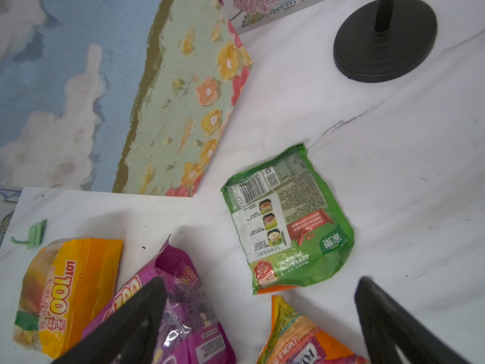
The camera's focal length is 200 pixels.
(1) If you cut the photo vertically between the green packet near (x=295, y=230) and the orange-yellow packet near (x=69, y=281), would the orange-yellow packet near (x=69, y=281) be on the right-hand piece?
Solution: No
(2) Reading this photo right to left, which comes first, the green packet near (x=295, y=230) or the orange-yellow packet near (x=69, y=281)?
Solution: The green packet
